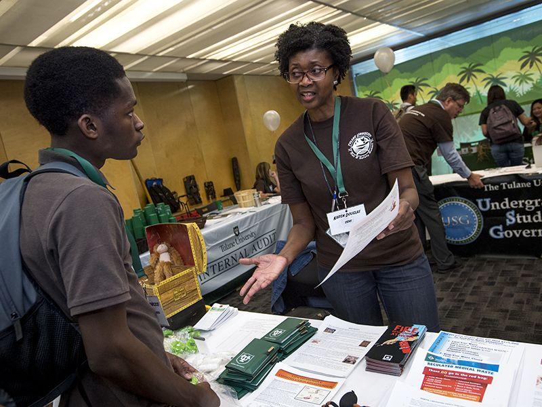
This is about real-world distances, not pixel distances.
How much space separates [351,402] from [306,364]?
0.91ft

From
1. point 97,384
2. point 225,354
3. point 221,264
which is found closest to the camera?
point 97,384

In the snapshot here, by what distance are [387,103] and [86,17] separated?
21.1 feet

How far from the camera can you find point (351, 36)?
6883mm

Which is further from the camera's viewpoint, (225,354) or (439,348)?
(225,354)

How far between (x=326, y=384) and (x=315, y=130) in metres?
0.90

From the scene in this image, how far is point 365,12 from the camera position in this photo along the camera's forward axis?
5672mm

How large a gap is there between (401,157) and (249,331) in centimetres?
92

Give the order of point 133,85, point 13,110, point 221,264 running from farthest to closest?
1. point 133,85
2. point 13,110
3. point 221,264

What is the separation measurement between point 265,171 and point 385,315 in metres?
4.35

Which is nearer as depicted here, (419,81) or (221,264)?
(221,264)

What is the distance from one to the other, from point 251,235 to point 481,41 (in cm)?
591

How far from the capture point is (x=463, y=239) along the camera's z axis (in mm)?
4051

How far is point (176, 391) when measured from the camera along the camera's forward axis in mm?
887

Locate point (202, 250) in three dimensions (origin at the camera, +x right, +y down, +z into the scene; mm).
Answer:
(-364, 252, 2164)

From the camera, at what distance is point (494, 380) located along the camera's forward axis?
103 centimetres

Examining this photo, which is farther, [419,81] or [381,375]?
[419,81]

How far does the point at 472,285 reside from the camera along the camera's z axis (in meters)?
3.42

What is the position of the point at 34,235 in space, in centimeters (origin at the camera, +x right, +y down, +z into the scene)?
(-43, 6, 73)

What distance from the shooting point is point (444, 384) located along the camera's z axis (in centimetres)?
105

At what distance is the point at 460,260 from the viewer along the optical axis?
3.98 meters

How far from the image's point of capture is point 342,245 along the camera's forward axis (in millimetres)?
1509

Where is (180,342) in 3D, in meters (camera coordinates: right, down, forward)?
(-0.37, 0.56, 1.63)
